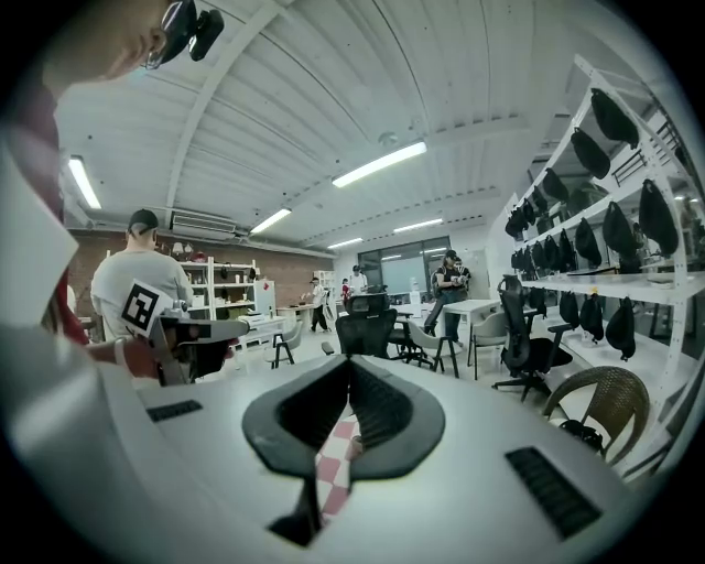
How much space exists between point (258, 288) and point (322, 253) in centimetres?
222.7

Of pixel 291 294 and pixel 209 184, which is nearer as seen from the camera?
pixel 209 184

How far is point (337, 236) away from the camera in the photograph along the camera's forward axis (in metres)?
4.78

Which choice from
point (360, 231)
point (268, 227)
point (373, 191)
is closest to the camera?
point (373, 191)

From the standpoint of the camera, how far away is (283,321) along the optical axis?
2.55 m

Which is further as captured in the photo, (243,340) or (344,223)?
(344,223)

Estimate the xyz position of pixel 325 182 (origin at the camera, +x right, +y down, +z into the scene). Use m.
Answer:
(-0.414, -1.497, 2.445)

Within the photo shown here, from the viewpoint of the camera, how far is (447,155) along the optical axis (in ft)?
6.28

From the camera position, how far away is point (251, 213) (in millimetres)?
3107

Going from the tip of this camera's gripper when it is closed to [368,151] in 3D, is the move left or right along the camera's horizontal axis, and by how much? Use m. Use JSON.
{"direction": "right", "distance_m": 0.234}

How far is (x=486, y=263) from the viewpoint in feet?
12.40

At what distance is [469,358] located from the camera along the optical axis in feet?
5.72

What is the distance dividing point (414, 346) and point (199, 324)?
7.295ft

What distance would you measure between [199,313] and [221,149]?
3014mm

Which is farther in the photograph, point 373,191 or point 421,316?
point 421,316

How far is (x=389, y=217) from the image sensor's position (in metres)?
3.93

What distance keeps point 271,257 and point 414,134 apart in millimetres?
4572

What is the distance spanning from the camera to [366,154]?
1.94 m

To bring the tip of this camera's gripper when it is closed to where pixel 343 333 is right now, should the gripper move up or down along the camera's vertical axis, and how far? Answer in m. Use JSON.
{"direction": "down", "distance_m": 0.376}

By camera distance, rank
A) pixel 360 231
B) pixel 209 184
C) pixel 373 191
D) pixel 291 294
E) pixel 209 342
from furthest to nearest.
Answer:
pixel 291 294, pixel 360 231, pixel 373 191, pixel 209 184, pixel 209 342

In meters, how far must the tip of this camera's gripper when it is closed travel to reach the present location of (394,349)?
3.04

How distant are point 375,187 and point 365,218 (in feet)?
4.40

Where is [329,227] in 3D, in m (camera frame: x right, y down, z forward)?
(-0.602, -1.351, 4.543)

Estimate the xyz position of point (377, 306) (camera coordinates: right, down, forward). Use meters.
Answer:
(0.196, 0.237, 1.230)

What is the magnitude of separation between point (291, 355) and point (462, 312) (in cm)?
218.9

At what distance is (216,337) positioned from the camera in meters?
0.19

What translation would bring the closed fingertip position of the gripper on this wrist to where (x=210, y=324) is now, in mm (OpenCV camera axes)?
(-186, 15, 77)
